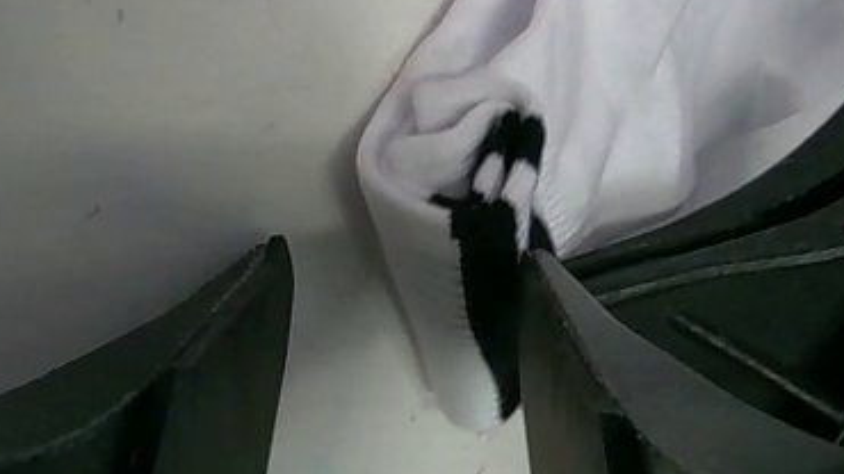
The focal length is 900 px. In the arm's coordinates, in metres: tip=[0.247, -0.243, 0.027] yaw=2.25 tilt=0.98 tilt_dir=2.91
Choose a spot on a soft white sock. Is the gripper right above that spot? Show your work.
Soft white sock: pixel (703, 74)
Where the gripper would land: (392, 264)
Offset right in the picture ≈ 0.138 m
Offset up in the picture ≈ 0.005 m
Picture right, in the arm's axes = (cos(yaw), sin(yaw)) = (cos(2.25), sin(2.25)) = (-0.628, 0.778)
Picture up, in the arm's axes = (-sin(yaw), cos(yaw)) = (-0.778, -0.628)
Move = offset right × picture right + offset up × picture up = 0.138 × (-0.628, 0.778) + 0.005 × (-0.778, -0.628) = (-0.091, 0.104) m
New position = tip + move = (0.247, -0.243) + (-0.091, 0.104) = (0.156, -0.139) m
Length of the move = √((-0.091)² + 0.104²) = 0.138 m
Lined up (within 0.02 m)? 0.138 ≥ 0.02, so no
